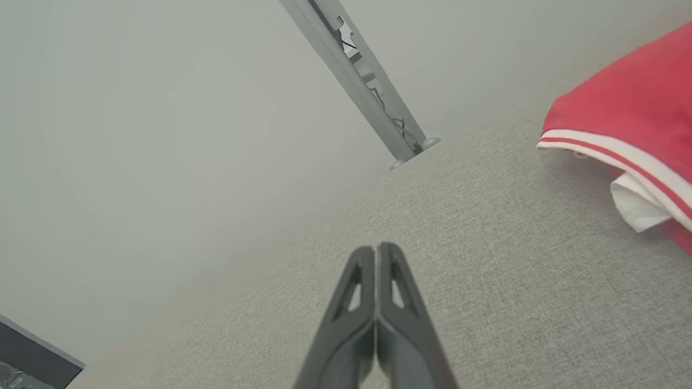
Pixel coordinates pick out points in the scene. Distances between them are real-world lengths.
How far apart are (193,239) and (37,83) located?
0.381 m

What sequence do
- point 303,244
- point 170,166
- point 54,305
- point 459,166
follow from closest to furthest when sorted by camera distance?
point 459,166 < point 303,244 < point 170,166 < point 54,305

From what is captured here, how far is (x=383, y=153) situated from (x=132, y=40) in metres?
0.459

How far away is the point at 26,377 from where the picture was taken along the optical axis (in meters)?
1.373

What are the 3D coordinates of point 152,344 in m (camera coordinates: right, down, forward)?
(-0.252, 0.196, 0.532)

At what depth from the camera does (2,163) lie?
805 mm

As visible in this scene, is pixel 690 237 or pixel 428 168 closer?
pixel 690 237

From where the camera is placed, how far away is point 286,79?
0.719m

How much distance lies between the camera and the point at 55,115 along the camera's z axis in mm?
758

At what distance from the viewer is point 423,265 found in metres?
0.299

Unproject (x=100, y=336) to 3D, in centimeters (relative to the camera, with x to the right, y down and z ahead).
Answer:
(-61.6, 35.6, 102.7)

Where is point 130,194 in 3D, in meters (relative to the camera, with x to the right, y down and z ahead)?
(-0.427, 0.000, 0.832)

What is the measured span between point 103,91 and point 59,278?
475 mm

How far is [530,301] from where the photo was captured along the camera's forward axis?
0.728 feet

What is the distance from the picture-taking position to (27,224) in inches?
34.27

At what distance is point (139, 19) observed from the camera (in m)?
0.680

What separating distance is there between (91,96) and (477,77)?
0.670 m

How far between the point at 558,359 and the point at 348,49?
2.010ft

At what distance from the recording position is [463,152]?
0.401 metres

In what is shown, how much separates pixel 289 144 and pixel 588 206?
0.595 m

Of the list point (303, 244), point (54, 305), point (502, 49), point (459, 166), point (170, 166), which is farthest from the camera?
point (54, 305)

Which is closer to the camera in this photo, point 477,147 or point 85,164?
point 477,147

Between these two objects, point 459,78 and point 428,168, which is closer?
point 428,168
